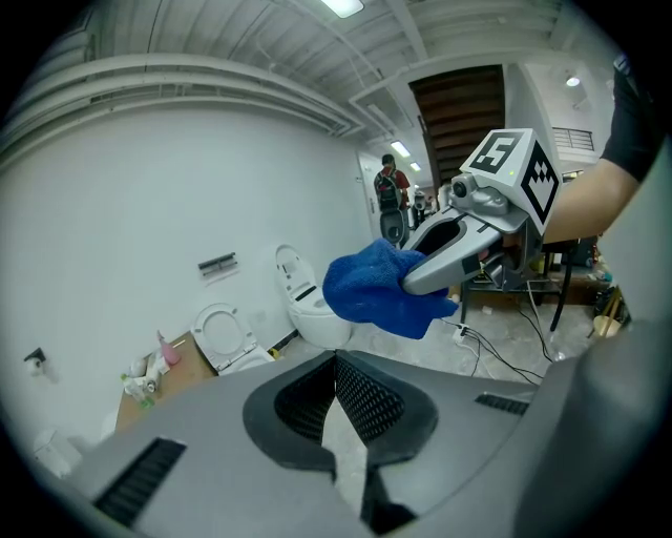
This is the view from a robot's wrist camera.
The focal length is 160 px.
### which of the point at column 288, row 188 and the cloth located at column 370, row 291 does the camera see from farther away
It would be the point at column 288, row 188.

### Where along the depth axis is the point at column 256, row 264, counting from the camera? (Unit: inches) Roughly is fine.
About 56 in.

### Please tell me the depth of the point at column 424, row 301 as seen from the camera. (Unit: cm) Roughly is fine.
15 cm from the camera.

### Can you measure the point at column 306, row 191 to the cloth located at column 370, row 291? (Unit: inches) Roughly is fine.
Straight line: 80 in.

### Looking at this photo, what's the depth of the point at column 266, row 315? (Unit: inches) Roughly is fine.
Roughly 59 in.

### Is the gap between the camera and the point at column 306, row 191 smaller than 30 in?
nope

